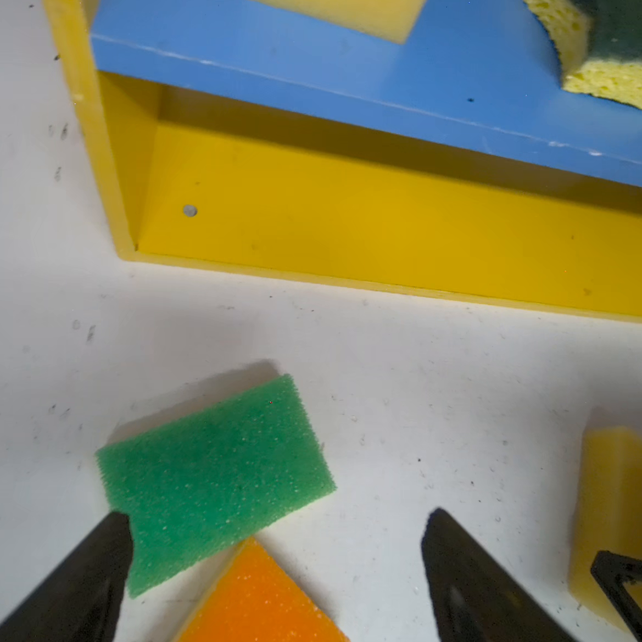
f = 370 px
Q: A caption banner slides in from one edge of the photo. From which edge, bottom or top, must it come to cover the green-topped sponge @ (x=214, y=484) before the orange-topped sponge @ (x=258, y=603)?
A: Top.
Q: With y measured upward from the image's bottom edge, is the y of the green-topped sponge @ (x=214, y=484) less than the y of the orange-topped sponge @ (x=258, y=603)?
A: No.
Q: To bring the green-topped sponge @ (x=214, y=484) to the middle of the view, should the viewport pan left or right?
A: Left.
